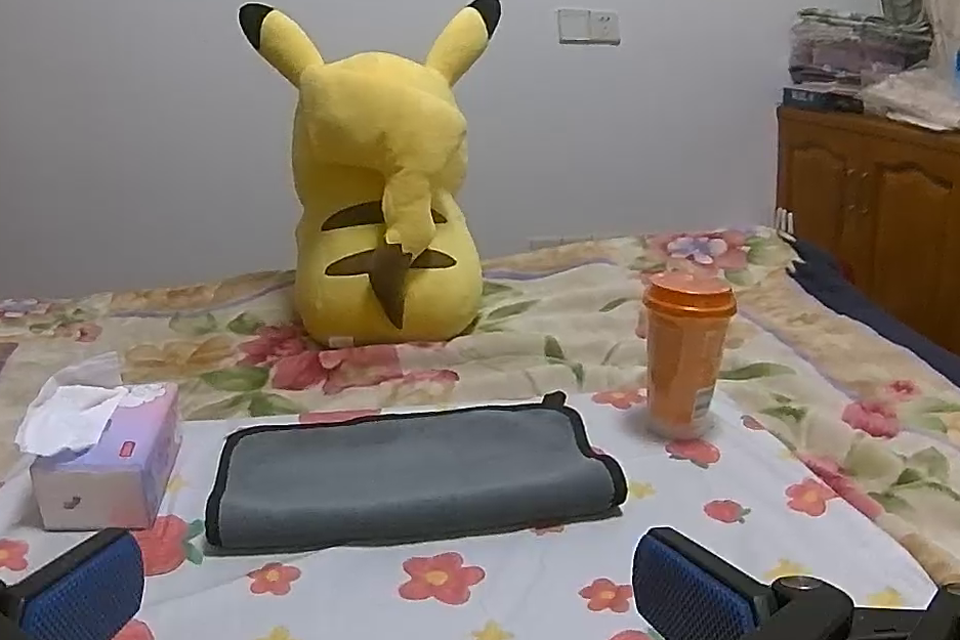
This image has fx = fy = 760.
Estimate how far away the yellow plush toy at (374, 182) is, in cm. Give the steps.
Physical size ~ 36.3 cm
Edge pixels: (370, 51), (380, 343)
Size in pixels = sqrt((380 - 370)**2 + (343 - 51)**2) = 292 px
Distance from the camera = focal length * physical size / size in pixels = 760 * 36.3 / 292 = 94.5 cm
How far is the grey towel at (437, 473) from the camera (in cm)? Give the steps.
Physical size ~ 30.4 cm
Edge pixels: (207, 499), (607, 455)
Size in pixels = sqrt((607 - 207)**2 + (499 - 455)**2) = 402 px
Distance from the camera = focal length * physical size / size in pixels = 760 * 30.4 / 402 = 57.5 cm
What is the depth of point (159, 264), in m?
1.90
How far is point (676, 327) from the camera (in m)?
0.61
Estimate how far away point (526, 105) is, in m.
1.87
